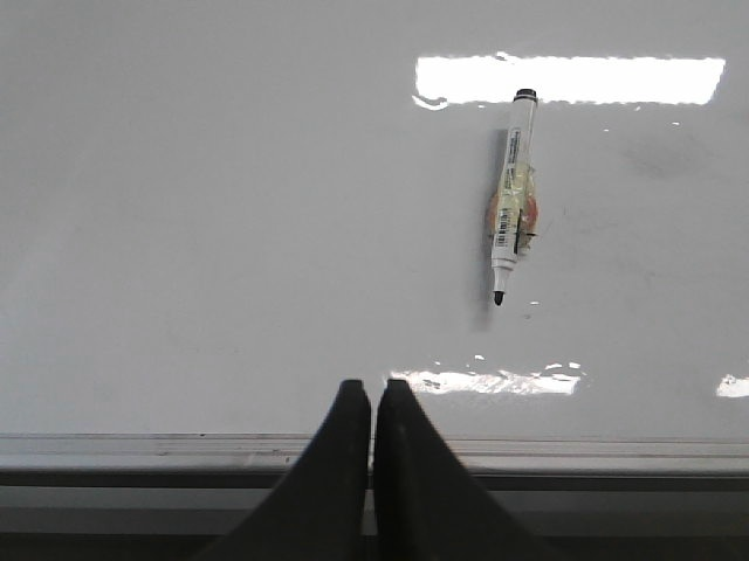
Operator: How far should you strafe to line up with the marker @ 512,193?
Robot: Right 0.084m.
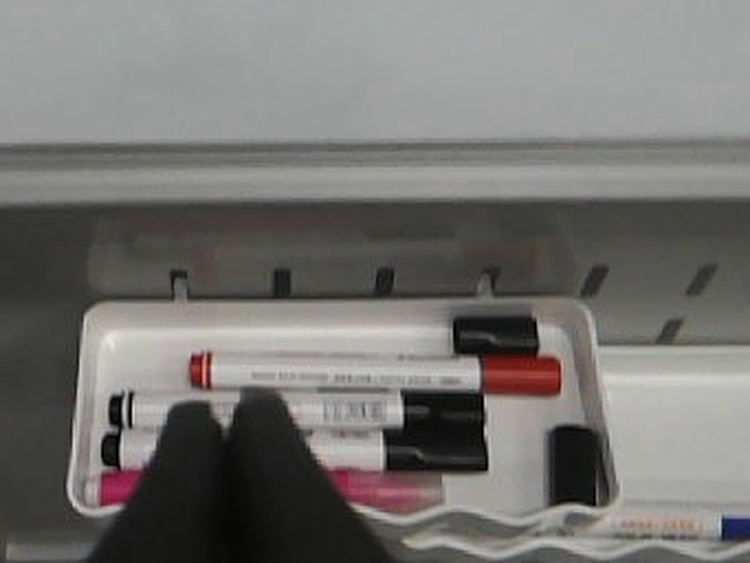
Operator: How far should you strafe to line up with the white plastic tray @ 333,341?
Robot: Right 0.044m.
